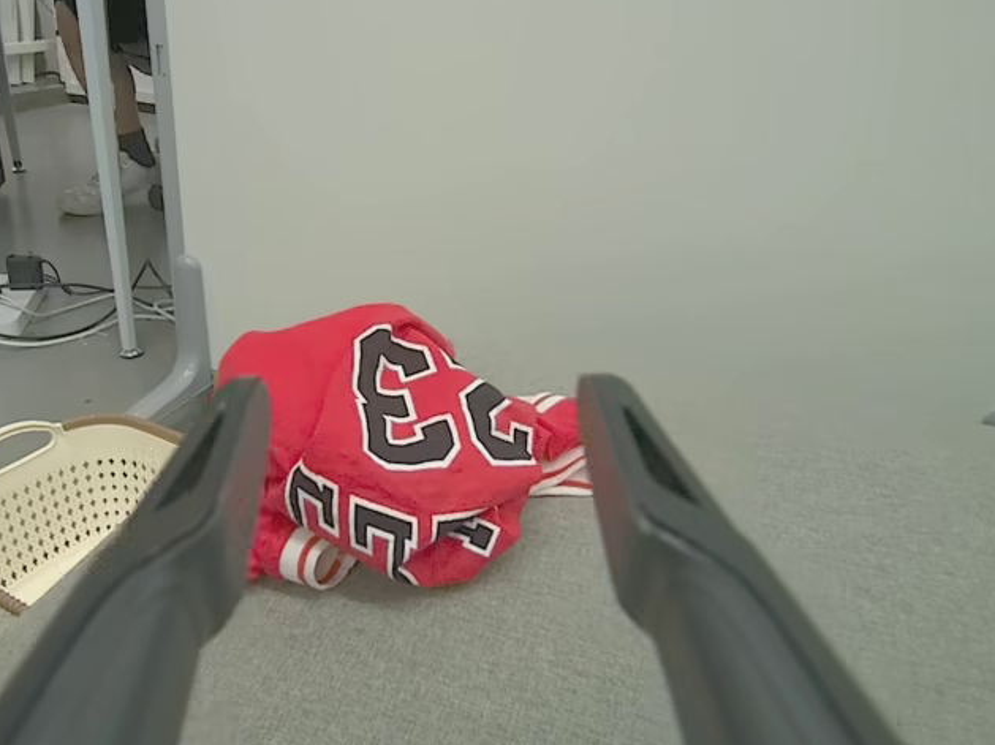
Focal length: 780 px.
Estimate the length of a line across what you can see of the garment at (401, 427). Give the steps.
Actual size ≈ 13.2 cm
Opposite edges: (380, 304), (430, 586)
Size in pixels = √((430 - 380)² + (586 - 304)²) = 286 px
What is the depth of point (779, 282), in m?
0.80
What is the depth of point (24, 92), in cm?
316.3
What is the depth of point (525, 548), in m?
0.34
